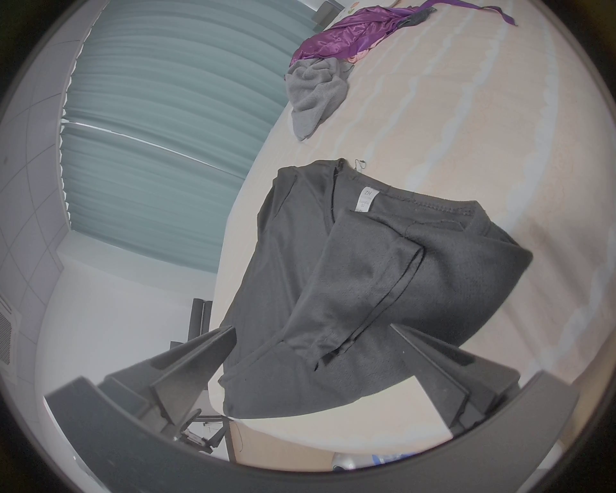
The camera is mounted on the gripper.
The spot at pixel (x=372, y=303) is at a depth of 0.121 metres.
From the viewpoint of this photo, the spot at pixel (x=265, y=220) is 0.384 metres away.
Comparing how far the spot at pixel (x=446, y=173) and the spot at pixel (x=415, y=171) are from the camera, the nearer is the spot at pixel (x=446, y=173).
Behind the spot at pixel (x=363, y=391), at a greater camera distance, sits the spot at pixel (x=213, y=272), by 2.295 metres.
